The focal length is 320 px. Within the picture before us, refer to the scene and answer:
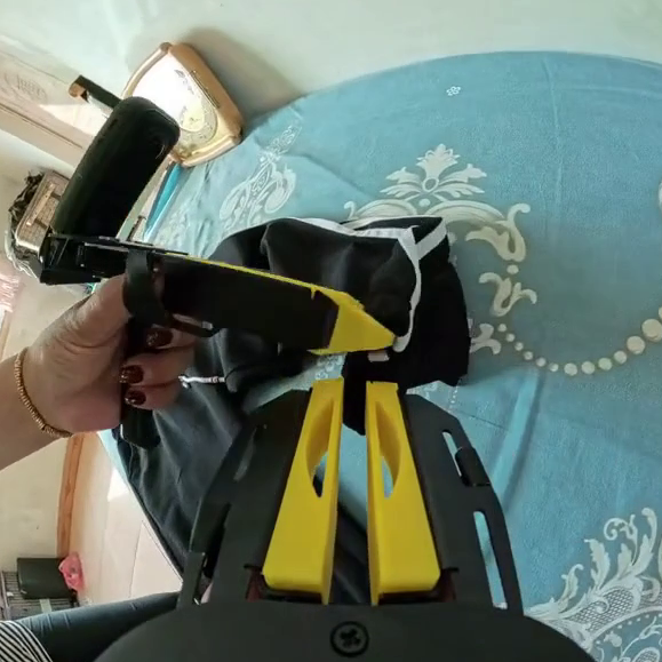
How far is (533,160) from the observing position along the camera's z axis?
0.334m

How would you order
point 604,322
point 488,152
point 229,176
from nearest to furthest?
1. point 604,322
2. point 488,152
3. point 229,176

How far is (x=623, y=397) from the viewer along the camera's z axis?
197mm

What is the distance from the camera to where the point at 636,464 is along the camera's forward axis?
169 mm

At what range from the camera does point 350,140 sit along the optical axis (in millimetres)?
558

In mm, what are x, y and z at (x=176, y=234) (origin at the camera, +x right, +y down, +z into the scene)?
(-467, -306, 921)

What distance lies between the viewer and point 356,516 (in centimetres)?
28.9

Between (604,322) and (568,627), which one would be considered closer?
(568,627)

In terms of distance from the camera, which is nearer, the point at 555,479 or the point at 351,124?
the point at 555,479

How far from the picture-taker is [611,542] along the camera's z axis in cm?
15.5

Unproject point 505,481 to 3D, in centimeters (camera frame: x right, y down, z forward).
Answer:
(15.1, 12.4, 22.9)

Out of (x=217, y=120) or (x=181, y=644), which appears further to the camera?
(x=217, y=120)

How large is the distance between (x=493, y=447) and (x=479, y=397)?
0.048 metres

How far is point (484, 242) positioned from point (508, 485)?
0.835 feet

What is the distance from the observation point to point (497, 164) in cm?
36.1

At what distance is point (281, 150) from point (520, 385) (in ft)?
2.313

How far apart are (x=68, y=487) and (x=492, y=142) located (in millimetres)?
4341

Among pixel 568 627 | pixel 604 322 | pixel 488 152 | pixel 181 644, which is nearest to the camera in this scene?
pixel 181 644

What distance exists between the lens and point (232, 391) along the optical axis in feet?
1.484

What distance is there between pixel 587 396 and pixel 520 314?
0.100 metres

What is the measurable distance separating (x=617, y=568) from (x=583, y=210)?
0.349 m

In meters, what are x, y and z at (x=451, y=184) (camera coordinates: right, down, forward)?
(0.152, -0.197, 0.390)

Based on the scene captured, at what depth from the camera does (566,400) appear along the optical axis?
22.6 cm
